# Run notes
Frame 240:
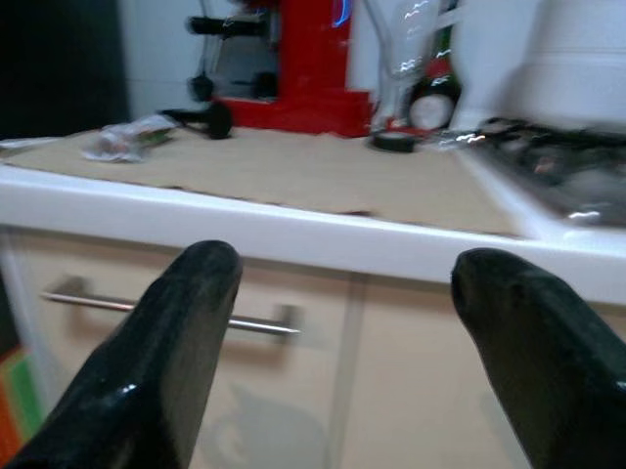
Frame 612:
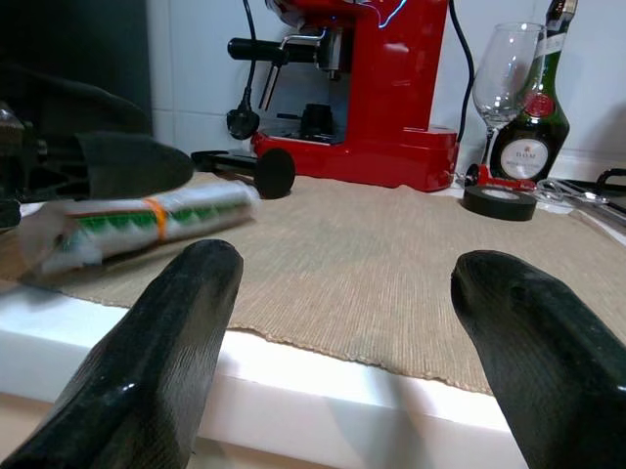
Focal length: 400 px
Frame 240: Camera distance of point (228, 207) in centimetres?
Its depth is about 27.6 cm.

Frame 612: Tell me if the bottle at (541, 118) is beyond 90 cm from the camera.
No.

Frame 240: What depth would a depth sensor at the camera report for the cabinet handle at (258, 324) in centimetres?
29.3 cm.

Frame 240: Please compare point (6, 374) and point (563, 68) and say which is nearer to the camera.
Point (6, 374), it seems.

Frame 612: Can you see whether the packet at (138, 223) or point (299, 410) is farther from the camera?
Probably the packet at (138, 223).

